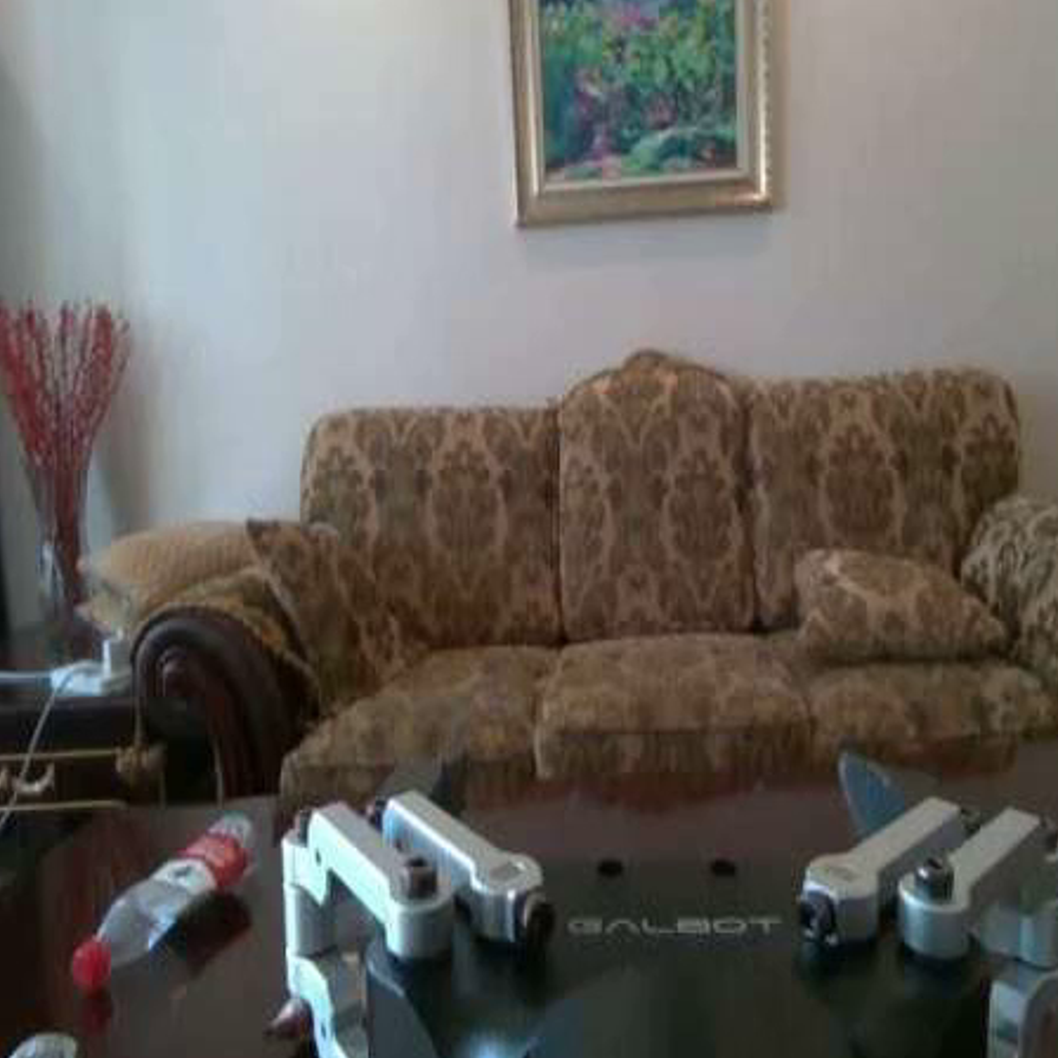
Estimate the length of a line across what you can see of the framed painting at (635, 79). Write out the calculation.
True size ≈ 78.3 cm
Opposite edges: (513, 84), (770, 74)
Apparent size = sqrt((770 - 513)^2 + (84 - 74)^2) = 257 px
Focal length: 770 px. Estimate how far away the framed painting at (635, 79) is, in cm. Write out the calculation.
Distance = focal length * true size / apparent size = 770 * 78.3 / 257 = 234.6 cm
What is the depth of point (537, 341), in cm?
242.4
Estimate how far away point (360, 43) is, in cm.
235.5
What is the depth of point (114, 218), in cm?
241.7
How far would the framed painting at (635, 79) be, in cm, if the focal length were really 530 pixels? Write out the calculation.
Distance = focal length * true size / apparent size = 530 * 78.3 / 257 = 161.5 cm
